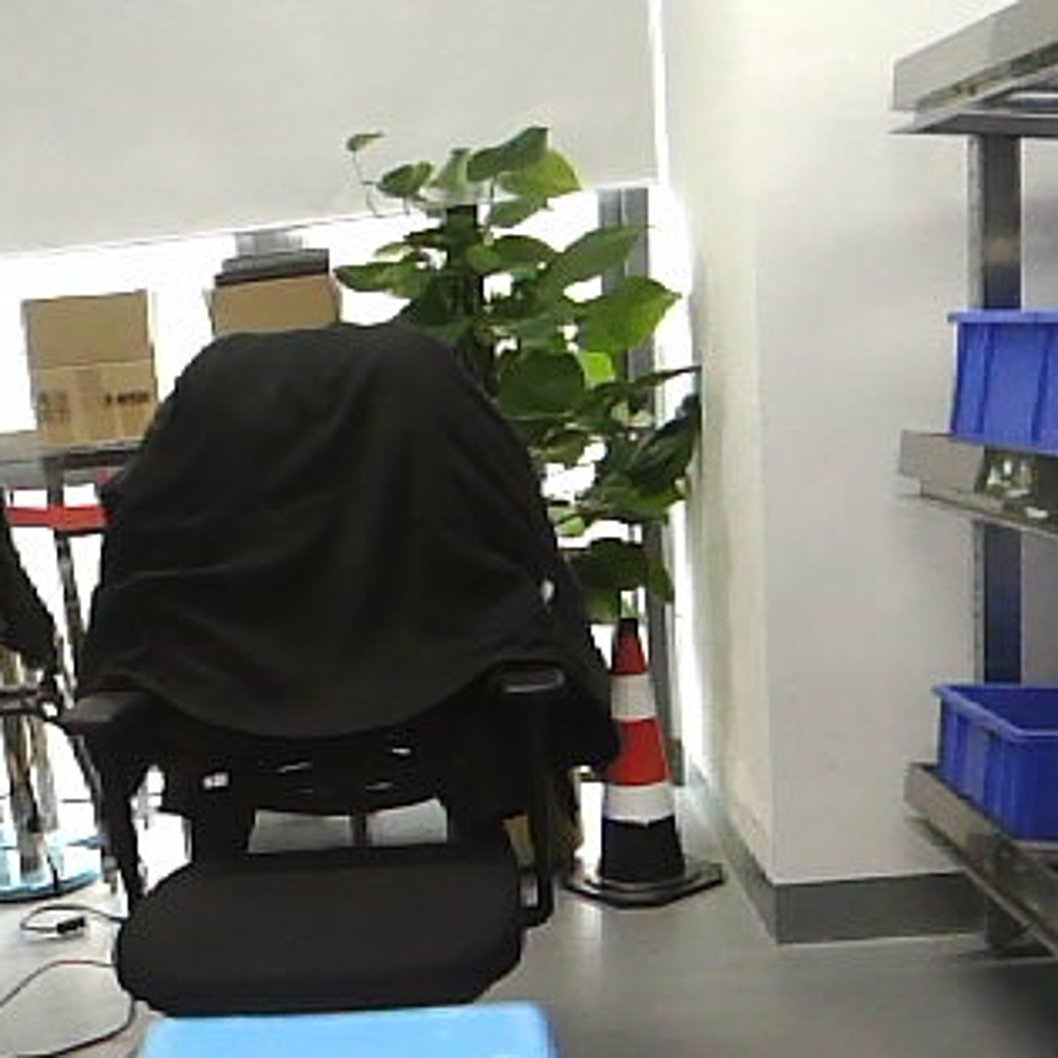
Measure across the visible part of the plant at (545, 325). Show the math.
Physical size ≈ 78.4 cm
Endpoints: (417, 162), (680, 498)
Size in pixels = √((680 - 417)² + (498 - 162)²) = 427 px
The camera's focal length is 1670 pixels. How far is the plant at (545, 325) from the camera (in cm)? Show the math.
Distance = focal length · physical size / size in pixels = 1670 · 78.4 / 427 = 306.6 cm
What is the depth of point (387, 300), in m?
3.261
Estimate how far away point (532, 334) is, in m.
3.073
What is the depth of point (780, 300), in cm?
254.3
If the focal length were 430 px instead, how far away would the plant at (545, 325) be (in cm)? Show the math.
Distance = focal length · physical size / size in pixels = 430 · 78.4 / 427 = 79.0 cm
